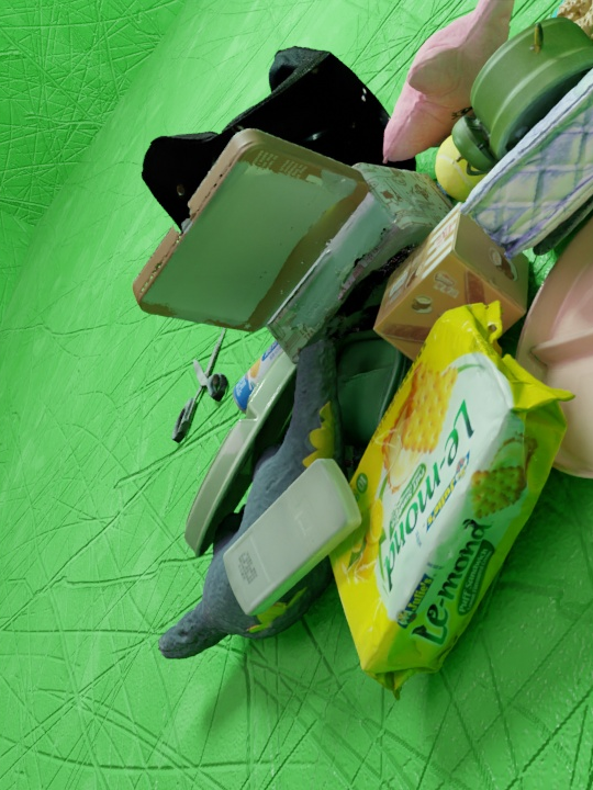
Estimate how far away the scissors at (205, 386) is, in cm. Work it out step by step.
Edge pixels: (225, 329), (176, 443)
Real span parallel to the image plane ≈ 16.5 cm
Apparent span = √((225 − 176)² + (443 − 329)²) = 124 px
Focal length ≈ 1010 px
Distance from the camera = focal length × real span ÷ apparent span = 1010 × 16.5 ÷ 124 = 134.4 cm
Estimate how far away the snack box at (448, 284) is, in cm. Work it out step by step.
Edge pixels: (502, 247), (403, 353)
Real span parallel to the image plane ≈ 11.5 cm
Apparent span = √((502 − 403)² + (353 − 247)²) = 145 px
Distance from the camera = focal length × real span ÷ apparent span = 1010 × 11.5 ÷ 145 = 80.1 cm
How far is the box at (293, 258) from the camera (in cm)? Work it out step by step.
Edge pixels: (136, 298), (451, 205)
Real span parallel to the image plane ≈ 27.7 cm
Apparent span = √((451 − 136)² + (298 − 205)²) = 328 px
Distance from the camera = focal length × real span ÷ apparent span = 1010 × 27.7 ÷ 328 = 85.3 cm
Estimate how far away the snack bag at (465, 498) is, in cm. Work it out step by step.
Edge pixels: (521, 366), (359, 664)
Real span parallel to the image plane ≈ 23.5 cm
Apparent span = √((521 − 359)² + (664 − 366)²) = 339 px
Distance from the camera = focal length × real span ÷ apparent span = 1010 × 23.5 ÷ 339 = 70.0 cm
